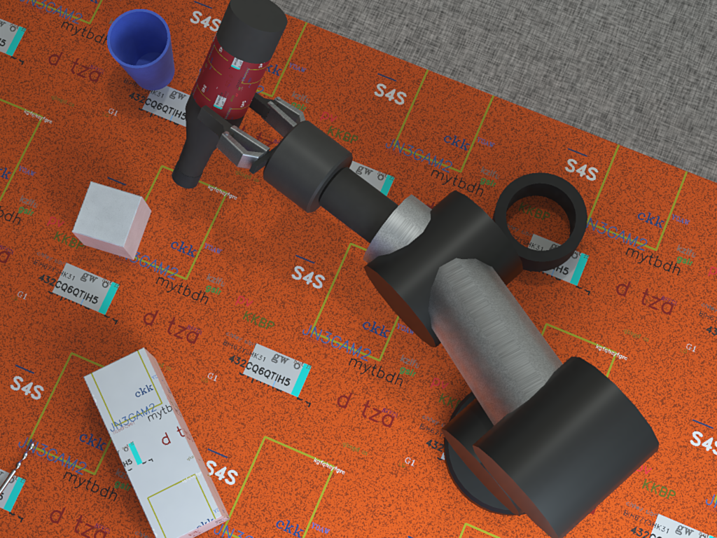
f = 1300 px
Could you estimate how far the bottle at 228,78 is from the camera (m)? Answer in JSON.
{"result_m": 1.30}
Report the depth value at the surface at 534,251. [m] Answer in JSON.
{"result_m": 1.41}
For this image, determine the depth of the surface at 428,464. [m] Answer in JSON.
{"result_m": 1.41}
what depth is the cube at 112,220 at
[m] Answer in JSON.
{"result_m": 1.42}
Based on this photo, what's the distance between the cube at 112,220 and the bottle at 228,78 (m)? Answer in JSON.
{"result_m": 0.23}
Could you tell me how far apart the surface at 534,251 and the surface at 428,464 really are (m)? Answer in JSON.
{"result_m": 0.26}
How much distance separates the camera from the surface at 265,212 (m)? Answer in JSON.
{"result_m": 1.48}
